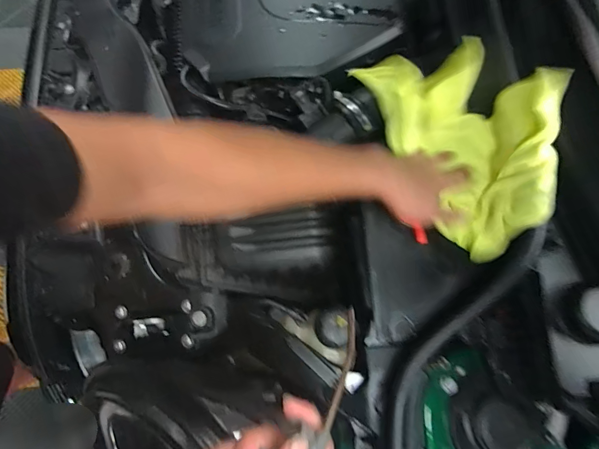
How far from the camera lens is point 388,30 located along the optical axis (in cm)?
60.2

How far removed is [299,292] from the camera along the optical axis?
0.569 meters

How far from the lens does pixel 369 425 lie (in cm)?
46.7

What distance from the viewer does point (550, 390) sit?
1.502 feet

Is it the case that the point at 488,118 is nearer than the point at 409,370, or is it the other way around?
the point at 409,370

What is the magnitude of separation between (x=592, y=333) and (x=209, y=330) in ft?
1.655

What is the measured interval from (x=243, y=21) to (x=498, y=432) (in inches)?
27.21

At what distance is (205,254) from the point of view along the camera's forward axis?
539 mm

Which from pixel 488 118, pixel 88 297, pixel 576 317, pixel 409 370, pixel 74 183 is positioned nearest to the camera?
pixel 74 183

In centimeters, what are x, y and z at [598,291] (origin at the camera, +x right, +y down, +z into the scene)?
(38.2, 8.6, 47.1)

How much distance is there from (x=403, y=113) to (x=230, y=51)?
293mm

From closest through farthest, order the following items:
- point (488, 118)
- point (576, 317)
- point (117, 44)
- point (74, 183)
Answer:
1. point (74, 183)
2. point (576, 317)
3. point (488, 118)
4. point (117, 44)

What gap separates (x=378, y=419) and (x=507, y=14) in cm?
62.4

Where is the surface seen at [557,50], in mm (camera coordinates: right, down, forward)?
(377, -254, 540)

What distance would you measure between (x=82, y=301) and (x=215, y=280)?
257mm

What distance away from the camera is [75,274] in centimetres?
61.5

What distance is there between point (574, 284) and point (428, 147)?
0.860ft

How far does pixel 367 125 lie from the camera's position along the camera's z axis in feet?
1.790

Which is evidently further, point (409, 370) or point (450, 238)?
point (450, 238)

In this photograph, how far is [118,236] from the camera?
60.5cm

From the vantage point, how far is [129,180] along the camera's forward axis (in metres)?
0.254

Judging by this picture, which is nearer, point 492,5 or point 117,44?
point 492,5

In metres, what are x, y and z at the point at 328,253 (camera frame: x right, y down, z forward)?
(0.040, 0.041, 0.516)
